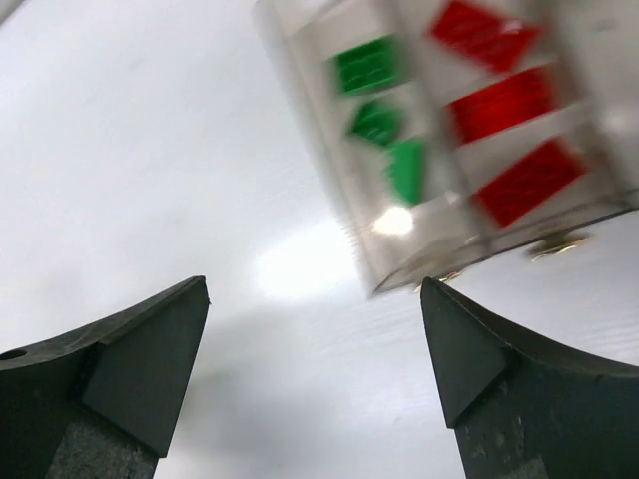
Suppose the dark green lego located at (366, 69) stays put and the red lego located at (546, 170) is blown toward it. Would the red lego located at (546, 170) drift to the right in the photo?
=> No.
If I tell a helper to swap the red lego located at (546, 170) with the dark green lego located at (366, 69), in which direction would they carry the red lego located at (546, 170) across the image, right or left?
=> Left.
